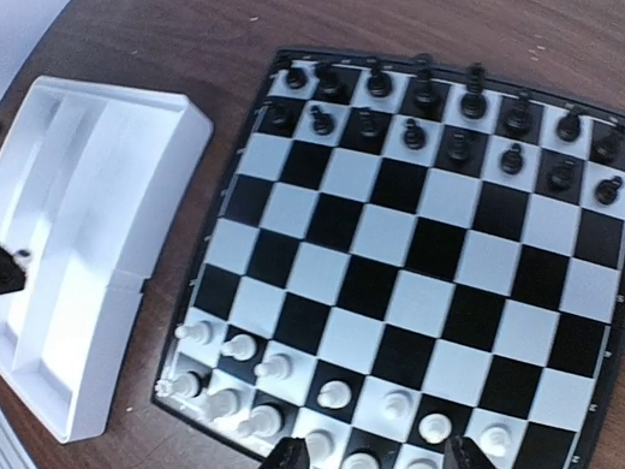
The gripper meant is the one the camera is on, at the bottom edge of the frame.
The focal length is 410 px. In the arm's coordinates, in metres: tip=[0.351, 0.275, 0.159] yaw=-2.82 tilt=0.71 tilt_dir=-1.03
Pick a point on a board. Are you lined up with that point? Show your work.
Board: at (423, 257)
Spot straight below the gripper: (418, 400)
Error right in the picture: about 0.006 m
Error up in the picture: about 0.080 m
Picture right, in the arm's axes = (cos(yaw), sin(yaw)) = (cos(-2.82), sin(-2.82)) = (-0.949, -0.316)
Picture up, in the arm's axes = (-sin(yaw), cos(yaw)) = (0.316, -0.949)
Move = error right * picture right + error up * picture up = 0.006 * (-0.949, -0.316) + 0.080 * (0.316, -0.949) = (0.020, -0.078) m
New position = tip + move = (0.351, 0.275) + (0.020, -0.078) = (0.371, 0.197) m
Distance to move = sqrt(0.020^2 + (-0.078)^2) = 0.081 m
Lined up (within 0.02 m)? 0.081 >= 0.02, so no
